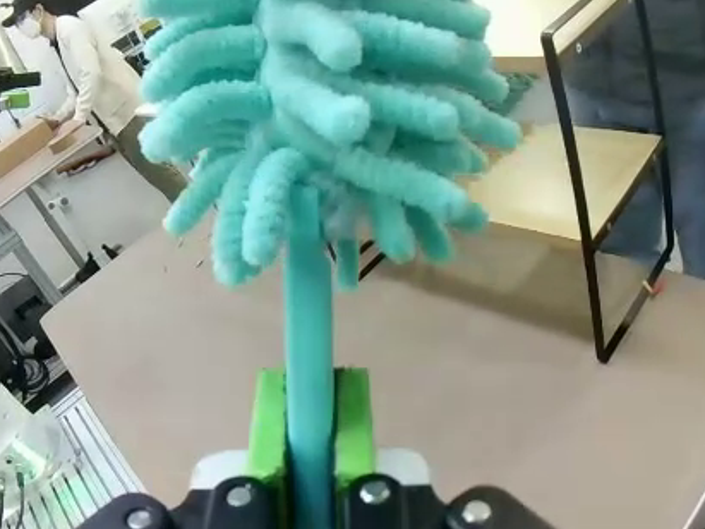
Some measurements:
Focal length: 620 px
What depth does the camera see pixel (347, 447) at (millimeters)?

115

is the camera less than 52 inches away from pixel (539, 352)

yes

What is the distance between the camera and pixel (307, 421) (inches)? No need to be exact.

5

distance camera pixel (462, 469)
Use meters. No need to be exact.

0.60

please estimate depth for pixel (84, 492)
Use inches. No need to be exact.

37

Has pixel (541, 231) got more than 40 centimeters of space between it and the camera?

yes

